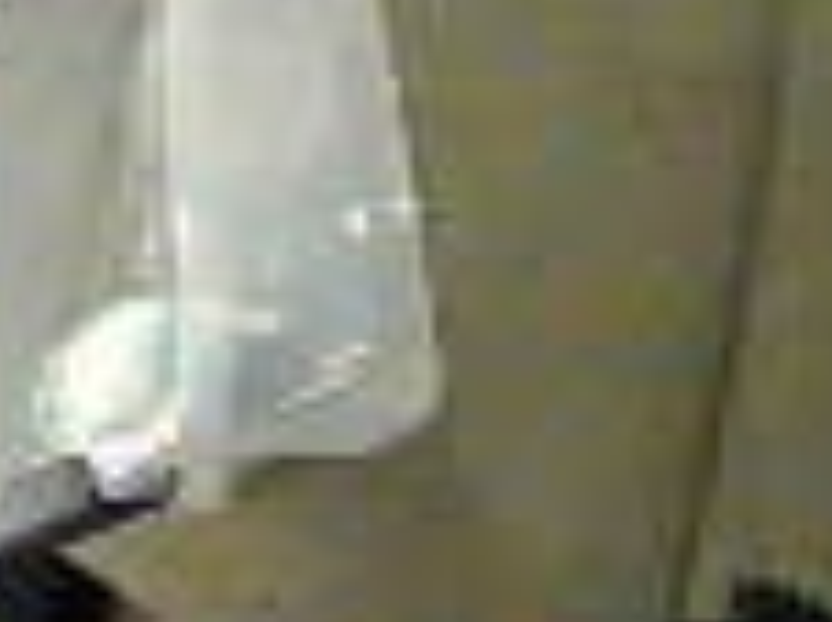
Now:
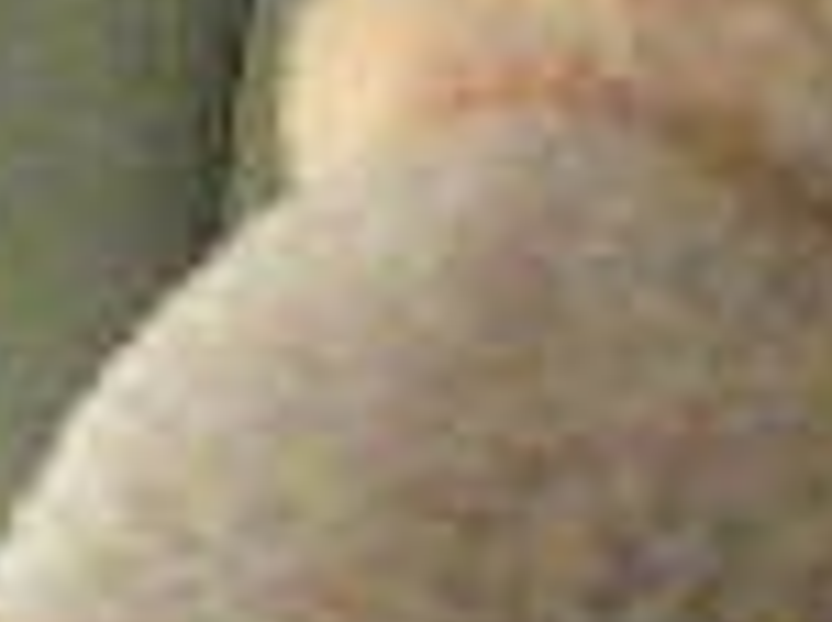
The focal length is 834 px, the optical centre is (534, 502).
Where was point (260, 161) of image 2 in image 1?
[764, 393]
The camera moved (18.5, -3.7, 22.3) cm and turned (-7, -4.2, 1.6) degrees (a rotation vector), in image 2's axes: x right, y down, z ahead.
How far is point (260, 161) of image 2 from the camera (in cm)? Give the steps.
Same point in image 1: (764, 393)
Lens distortion: too large to triangulate
Estimated depth ≈ 14.4 cm
